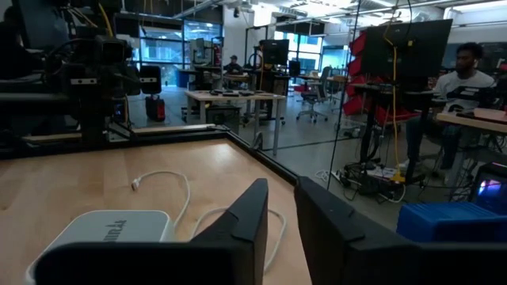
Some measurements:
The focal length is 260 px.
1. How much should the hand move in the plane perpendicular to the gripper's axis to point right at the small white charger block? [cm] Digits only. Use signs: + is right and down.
-9.9, 4.4
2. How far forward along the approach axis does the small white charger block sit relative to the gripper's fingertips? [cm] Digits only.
3.0
